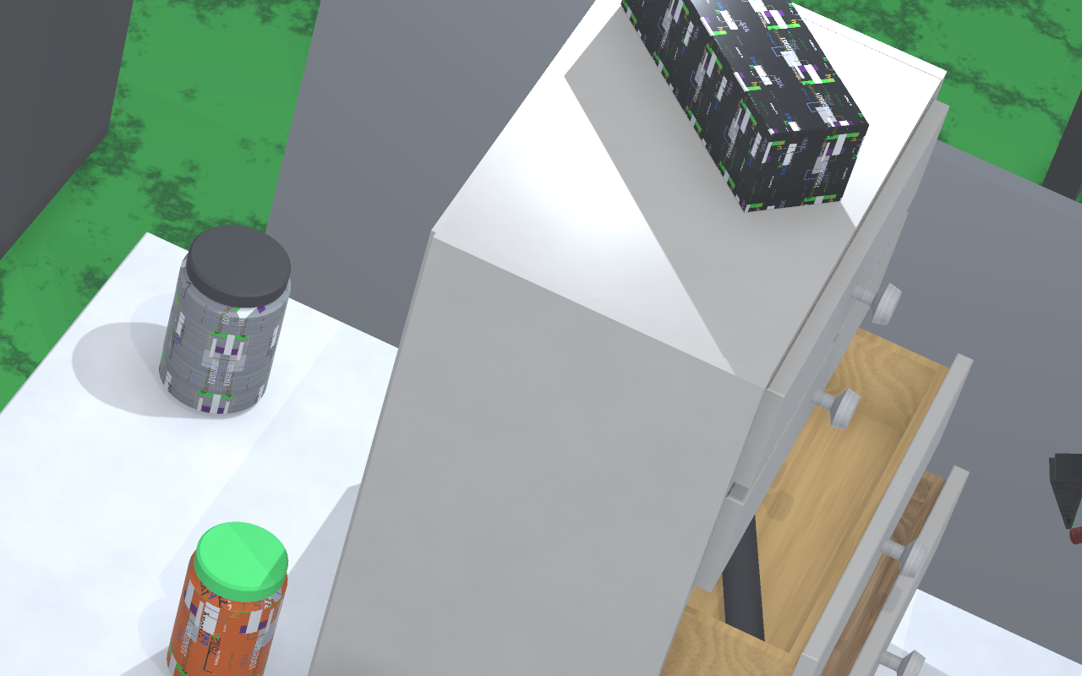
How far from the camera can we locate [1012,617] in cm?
340.1

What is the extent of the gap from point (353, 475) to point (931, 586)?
2.338 feet

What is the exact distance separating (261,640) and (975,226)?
0.787 meters

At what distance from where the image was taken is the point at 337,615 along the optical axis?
102.18 inches

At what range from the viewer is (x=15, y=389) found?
4096 millimetres

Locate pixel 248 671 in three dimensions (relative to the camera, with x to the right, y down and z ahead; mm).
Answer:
(-200, 229, 2696)

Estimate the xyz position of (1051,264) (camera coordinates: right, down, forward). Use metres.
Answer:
(0.410, -0.059, 3.161)

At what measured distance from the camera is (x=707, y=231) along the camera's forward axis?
7.959ft

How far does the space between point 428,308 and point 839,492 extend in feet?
1.397

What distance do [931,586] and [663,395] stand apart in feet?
3.594

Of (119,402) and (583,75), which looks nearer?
(583,75)

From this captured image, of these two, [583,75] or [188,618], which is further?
[188,618]

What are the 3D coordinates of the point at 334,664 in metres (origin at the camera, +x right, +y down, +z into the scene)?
(-0.138, 0.218, 2.625)

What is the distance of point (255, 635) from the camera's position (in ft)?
8.756

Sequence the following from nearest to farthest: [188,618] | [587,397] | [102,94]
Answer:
1. [587,397]
2. [188,618]
3. [102,94]

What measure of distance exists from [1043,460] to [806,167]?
0.909 metres

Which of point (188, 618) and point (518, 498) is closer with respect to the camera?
point (518, 498)

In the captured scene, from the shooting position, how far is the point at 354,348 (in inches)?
117.93

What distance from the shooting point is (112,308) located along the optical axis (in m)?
2.969

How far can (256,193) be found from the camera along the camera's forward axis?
4.396 metres

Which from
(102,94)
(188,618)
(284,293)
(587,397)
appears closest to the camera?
(587,397)

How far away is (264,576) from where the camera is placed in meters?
2.645

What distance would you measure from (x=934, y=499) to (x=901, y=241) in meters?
0.483
